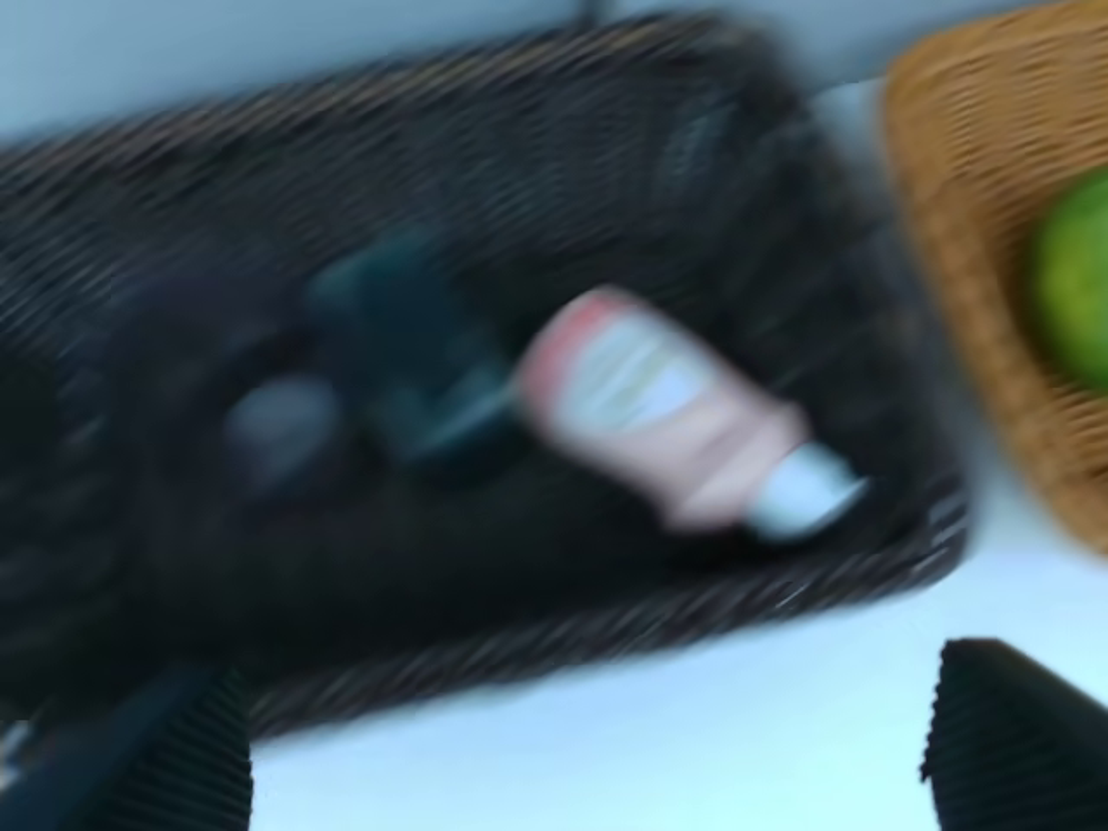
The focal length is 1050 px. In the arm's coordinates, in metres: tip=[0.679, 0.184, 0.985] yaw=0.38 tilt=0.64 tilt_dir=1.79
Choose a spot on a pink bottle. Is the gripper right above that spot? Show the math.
Pink bottle: pixel (667, 416)
Where the gripper would land: (507, 673)
Offset right in the image ≈ 0.053 m
Offset up in the image ≈ 0.080 m
Image right, in the arm's axes = (cos(yaw), sin(yaw)) = (cos(0.38), sin(0.38)) = (0.929, 0.371)
Image up, in the arm's axes = (-sin(yaw), cos(yaw)) = (-0.371, 0.929)
Move = offset right × image right + offset up × image up = 0.053 × (0.929, 0.371) + 0.080 × (-0.371, 0.929) = (0.020, 0.094) m
Target = tip + move = (0.679, 0.184) + (0.020, 0.094) = (0.699, 0.278) m
Length of the move = √(0.020² + 0.094²) = 0.096 m
Lined up (within 0.02 m)? 0.096 ≥ 0.02, so no
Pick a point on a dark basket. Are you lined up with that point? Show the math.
Dark basket: pixel (573, 624)
Where the gripper would land: (507, 673)
Offset right in the image ≈ 0.017 m
Offset up in the image ≈ 0.013 m
Image right, in the arm's axes = (cos(yaw), sin(yaw)) = (cos(0.38), sin(0.38)) = (0.929, 0.371)
Image up, in the arm's axes = (-sin(yaw), cos(yaw)) = (-0.371, 0.929)
Move = offset right × image right + offset up × image up = 0.017 × (0.929, 0.371) + 0.013 × (-0.371, 0.929) = (0.011, 0.018) m
Target = tip + move = (0.679, 0.184) + (0.011, 0.018) = (0.690, 0.202) m
Length of the move = √(0.011² + 0.018²) = 0.021 m
Lined up (within 0.02 m)? 0.021 ≥ 0.02, so no
